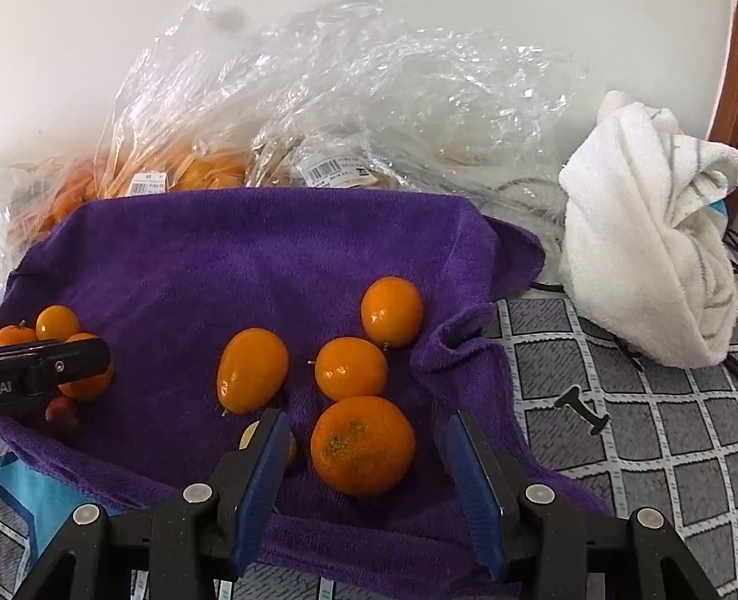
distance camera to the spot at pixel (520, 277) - 23 centimeters
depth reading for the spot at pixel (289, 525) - 11 centimeters
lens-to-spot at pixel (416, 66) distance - 26 centimeters
